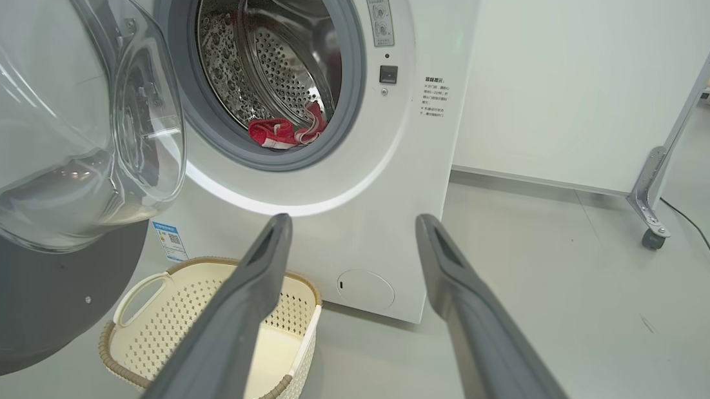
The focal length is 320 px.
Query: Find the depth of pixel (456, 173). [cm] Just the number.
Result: 112
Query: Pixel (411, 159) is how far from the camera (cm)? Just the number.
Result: 40
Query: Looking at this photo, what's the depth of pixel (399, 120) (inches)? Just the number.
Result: 16
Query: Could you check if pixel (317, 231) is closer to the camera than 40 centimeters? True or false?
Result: false
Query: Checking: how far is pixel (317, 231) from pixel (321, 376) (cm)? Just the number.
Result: 23
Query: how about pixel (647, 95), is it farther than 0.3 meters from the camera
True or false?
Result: true
